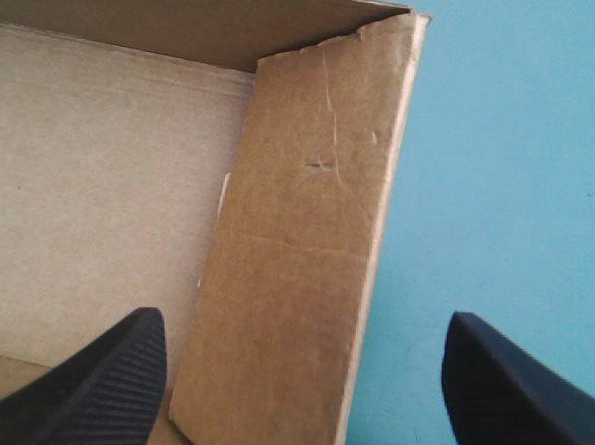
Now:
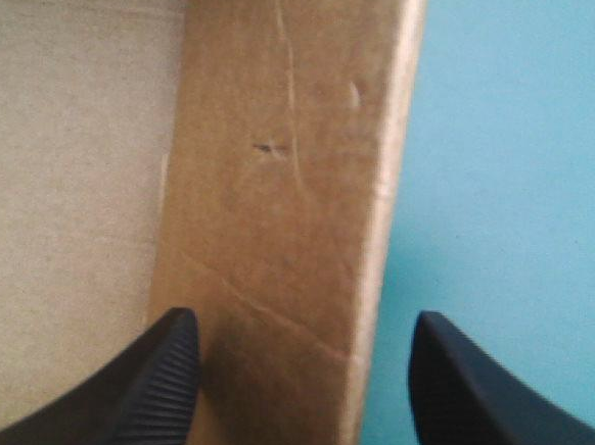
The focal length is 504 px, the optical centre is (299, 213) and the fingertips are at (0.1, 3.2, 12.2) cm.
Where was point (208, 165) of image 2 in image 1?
[267, 178]
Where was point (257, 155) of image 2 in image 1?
[309, 169]
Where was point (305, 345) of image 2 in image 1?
[342, 259]
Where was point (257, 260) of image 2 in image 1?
[307, 225]
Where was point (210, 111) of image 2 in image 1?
[271, 147]
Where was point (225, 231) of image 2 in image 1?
[282, 213]
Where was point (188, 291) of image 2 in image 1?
[246, 255]
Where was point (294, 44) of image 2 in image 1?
[338, 113]
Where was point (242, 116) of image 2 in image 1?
[299, 149]
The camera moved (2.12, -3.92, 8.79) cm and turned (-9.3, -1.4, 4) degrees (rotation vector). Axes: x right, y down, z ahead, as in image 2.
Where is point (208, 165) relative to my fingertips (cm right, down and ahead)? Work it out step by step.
Match in image 1: (267, 178)
Lens distortion: small
Without the rotation = (267, 178) rotated by (9.3, 1.4, -4) degrees = (273, 96)
Disparity in y = 96 - 165 = -69 px
Pixels from centre = 96 - 213 = -117 px
Depth = (focal length * move down - pixels from centre * move ahead) / disparity = (504 * (-3.92) - (-117) * 8.79) / (-69) = (-1975.68 - (-1028.43)) / (-69) = -947.25 / (-69) = 13.7 cm
Right of the camera = (x - centre x) * depth / focal length = (208 - 299) * 13.7 / 504 = -2.5 cm
Down from the camera = (y - centre y) * depth / focal length = (165 - 213) * 13.7 / 504 = -1.3 cm
From the fingertips = (right, down, depth) - fingertips = (-2.5, -1.3, 13.7) - (0.1, 3.2, 12.2) = (-2.6, -4.5, 1.5) cm
Between the fingers? no
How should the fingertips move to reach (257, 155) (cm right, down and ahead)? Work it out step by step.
Match in image 1: (309, 169)
Lens distortion: small
Without the rotation = (309, 169) rotated by (9.3, 1.4, -4) degrees = (316, 84)
Disparity in y = 84 - 155 = -71 px
Pixels from centre = 84 - 213 = -129 px
Depth = (focal length * move down - pixels from centre * move ahead) / disparity = (504 * (-3.92) - (-129) * 8.79) / (-71) = (-1975.68 - (-1133.91)) / (-71) = -841.77 / (-71) = 11.9 cm
Right of the camera = (x - centre x) * depth / focal length = (257 - 299) * 11.9 / 504 = -1.0 cm
Down from the camera = (y - centre y) * depth / focal length = (155 - 213) * 11.9 / 504 = -1.4 cm
From the fingertips = (right, down, depth) - fingertips = (-1.0, -1.4, 11.9) - (0.1, 3.2, 12.2) = (-1.1, -4.6, -0.3) cm
Between the fingers? no
